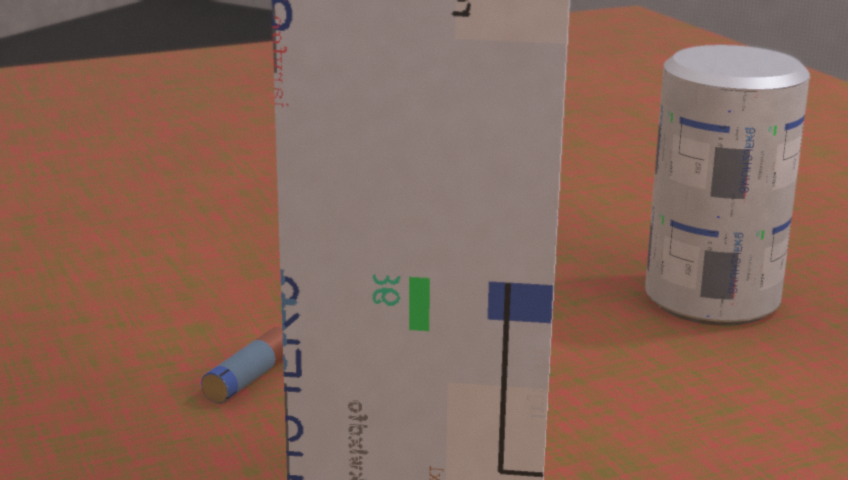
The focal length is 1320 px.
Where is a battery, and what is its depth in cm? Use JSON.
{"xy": [243, 367], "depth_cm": 56.2}
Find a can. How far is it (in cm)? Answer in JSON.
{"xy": [725, 182], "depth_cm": 60.0}
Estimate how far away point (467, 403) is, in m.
0.39
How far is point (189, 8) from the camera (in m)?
4.37
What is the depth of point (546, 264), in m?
0.37
